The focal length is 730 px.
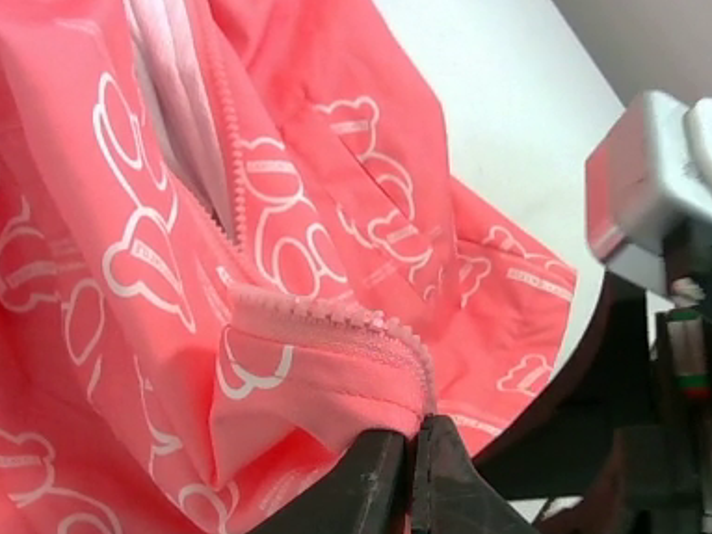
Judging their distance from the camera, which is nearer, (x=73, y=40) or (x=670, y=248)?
(x=670, y=248)

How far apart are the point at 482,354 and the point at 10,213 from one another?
0.233 metres

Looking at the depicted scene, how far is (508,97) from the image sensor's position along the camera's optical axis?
532 mm

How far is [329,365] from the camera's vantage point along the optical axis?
0.131 m

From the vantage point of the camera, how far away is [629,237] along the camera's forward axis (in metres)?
0.148

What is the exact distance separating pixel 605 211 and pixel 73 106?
0.136 m

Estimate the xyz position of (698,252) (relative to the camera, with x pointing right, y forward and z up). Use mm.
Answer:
(68, 140, 3)

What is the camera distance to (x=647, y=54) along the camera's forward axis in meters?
0.738

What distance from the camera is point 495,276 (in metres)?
0.390

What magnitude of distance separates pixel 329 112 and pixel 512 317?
0.141 meters

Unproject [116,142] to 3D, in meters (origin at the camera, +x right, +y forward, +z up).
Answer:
(-0.062, 0.202, 0.032)

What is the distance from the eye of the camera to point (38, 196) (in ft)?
0.709

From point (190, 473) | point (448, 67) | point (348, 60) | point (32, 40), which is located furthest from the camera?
point (448, 67)

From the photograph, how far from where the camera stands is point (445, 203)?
1.186ft

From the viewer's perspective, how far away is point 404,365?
0.133 metres

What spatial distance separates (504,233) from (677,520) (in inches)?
9.78

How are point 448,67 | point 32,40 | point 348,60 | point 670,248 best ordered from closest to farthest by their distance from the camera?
point 670,248 → point 32,40 → point 348,60 → point 448,67

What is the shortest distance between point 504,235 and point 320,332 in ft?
0.925

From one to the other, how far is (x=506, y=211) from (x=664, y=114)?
307mm

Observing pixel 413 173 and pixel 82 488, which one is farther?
pixel 413 173

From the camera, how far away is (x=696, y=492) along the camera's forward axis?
0.518 feet

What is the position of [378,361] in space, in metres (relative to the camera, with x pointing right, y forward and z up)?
(0.004, 0.131, -0.017)

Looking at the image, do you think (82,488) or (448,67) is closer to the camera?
(82,488)
